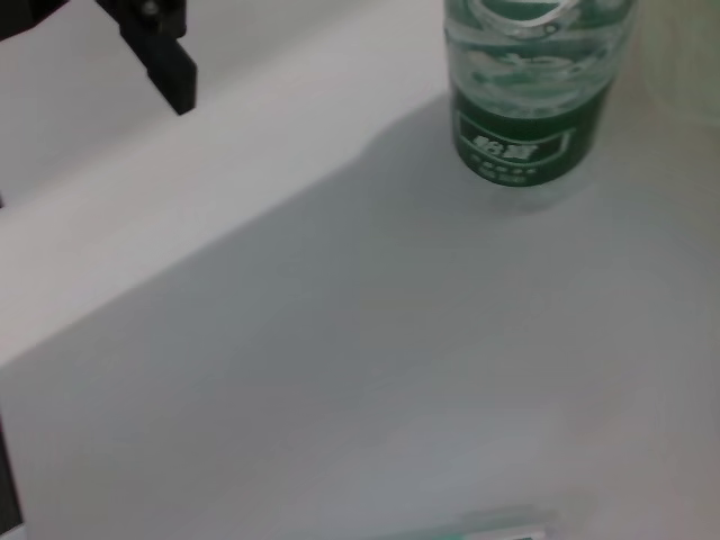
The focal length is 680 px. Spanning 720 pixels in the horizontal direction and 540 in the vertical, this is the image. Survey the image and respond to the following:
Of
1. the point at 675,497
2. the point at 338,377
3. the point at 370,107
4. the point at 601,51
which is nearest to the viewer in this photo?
the point at 601,51

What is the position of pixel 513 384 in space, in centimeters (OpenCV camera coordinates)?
(6.0, 4.6, 28.1)

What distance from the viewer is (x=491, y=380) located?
0.927 feet

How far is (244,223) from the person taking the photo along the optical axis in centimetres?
32.4

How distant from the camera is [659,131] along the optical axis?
0.305 meters

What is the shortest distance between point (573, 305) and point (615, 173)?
0.064 meters

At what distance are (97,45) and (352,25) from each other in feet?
0.462

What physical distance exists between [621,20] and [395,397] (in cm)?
16.5

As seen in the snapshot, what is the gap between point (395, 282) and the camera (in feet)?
0.993

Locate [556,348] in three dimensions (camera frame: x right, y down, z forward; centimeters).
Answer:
(7.8, 3.2, 28.3)

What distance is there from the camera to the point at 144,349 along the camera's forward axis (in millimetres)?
312

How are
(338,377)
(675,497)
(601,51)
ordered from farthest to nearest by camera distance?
(338,377), (675,497), (601,51)

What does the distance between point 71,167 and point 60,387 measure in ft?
0.371

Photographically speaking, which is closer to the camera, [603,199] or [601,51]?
[601,51]

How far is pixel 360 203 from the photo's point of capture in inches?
12.51

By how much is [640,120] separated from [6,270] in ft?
1.010

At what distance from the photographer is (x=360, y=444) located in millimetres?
283

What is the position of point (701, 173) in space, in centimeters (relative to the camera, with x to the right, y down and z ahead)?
(14.3, -4.2, 29.6)

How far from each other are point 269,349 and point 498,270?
0.351 ft

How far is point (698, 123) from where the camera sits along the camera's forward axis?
30.3 cm

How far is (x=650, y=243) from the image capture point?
0.951 ft

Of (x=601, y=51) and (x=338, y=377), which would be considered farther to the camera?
(x=338, y=377)
